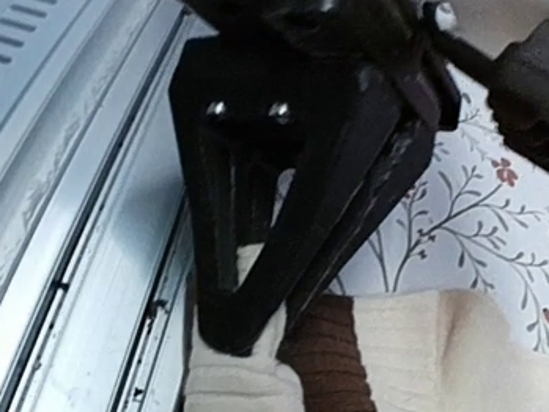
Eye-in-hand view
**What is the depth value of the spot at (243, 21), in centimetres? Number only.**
13.1

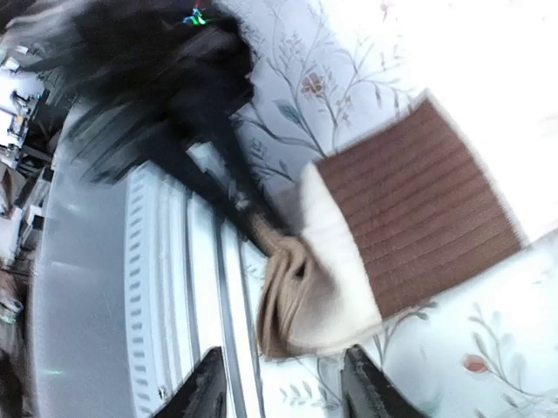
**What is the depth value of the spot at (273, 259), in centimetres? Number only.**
13.1

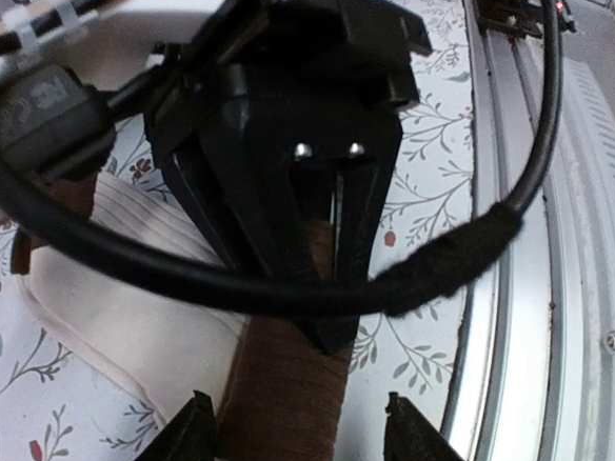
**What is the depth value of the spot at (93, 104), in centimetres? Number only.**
6.6

